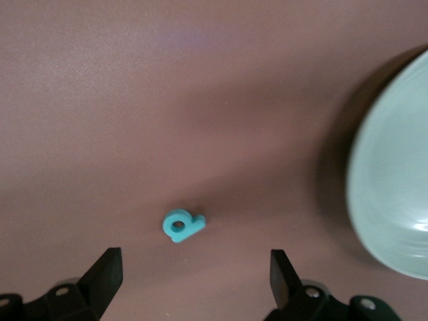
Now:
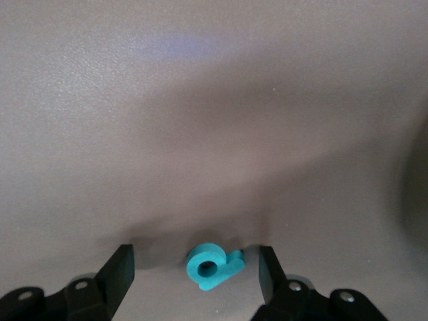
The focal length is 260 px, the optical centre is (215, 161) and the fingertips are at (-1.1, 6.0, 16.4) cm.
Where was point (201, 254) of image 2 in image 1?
[173, 216]
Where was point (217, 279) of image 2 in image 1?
[185, 234]
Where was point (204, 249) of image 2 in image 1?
[176, 213]
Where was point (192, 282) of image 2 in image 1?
[166, 236]
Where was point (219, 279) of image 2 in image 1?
[186, 234]
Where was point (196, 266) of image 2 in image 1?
[169, 224]
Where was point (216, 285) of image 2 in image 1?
[184, 238]
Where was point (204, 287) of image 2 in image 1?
[176, 240]
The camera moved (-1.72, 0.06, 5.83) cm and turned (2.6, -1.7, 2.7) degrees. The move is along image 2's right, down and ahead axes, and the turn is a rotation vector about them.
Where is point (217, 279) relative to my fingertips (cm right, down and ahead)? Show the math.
Match in image 1: (185, 234)
Lens distortion: small
Corrected for the turn = (185, 234) rotated by (-2.6, 1.7, -2.7) degrees = (196, 248)
Shift in y = 248 - 279 = -31 px
Pixels from centre = 248 - 161 = 87 px
Depth = (focal length * move down - pixels from centre * move ahead) / shift = (260 * 0.06 - 87 * 5.83) / (-31) = (15.6 - 507.21) / (-31) = -491.61 / (-31) = 15.9 cm
Right of the camera = (x - centre x) * depth / focal length = (217 - 215) * 15.9 / 260 = 0.1 cm
Down from the camera = (y - centre y) * depth / focal length = (279 - 161) * 15.9 / 260 = 7.2 cm
From the fingertips = (right, down, depth) - fingertips = (0.1, 7.2, 15.9) - (-1.1, 6.0, 16.4) = (1.2, 1.2, -0.5) cm
If I closed now, would that point be between the fingertips? maybe
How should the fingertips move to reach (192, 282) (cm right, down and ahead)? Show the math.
Match in image 1: (166, 236)
Lens distortion: small
Corrected for the turn = (166, 236) rotated by (-2.6, 1.7, -2.7) degrees = (177, 251)
Shift in y = 251 - 282 = -31 px
Pixels from centre = 251 - 161 = 90 px
Depth = (focal length * move down - pixels from centre * move ahead) / shift = (260 * 0.06 - 90 * 5.83) / (-31) = (15.6 - 524.7) / (-31) = -509.1 / (-31) = 16.4 cm
Right of the camera = (x - centre x) * depth / focal length = (192 - 215) * 16.4 / 260 = -1.5 cm
Down from the camera = (y - centre y) * depth / focal length = (282 - 161) * 16.4 / 260 = 7.6 cm
From the fingertips = (right, down, depth) - fingertips = (-1.5, 7.6, 16.4) - (-1.1, 6.0, 16.4) = (-0.4, 1.6, 0.0) cm
If I closed now, would that point be between the fingertips? maybe
